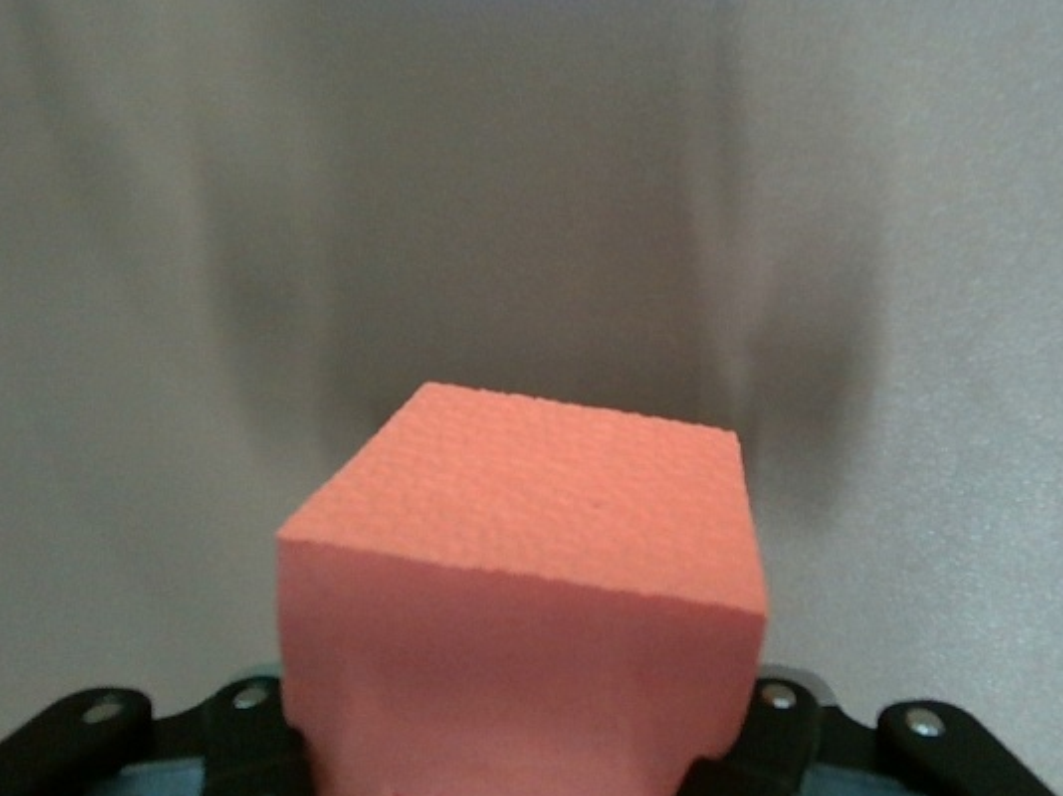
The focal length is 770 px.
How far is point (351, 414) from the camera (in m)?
0.186
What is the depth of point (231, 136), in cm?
17.6
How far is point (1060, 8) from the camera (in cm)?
12.9
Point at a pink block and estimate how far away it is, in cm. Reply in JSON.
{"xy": [524, 590], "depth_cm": 9.0}
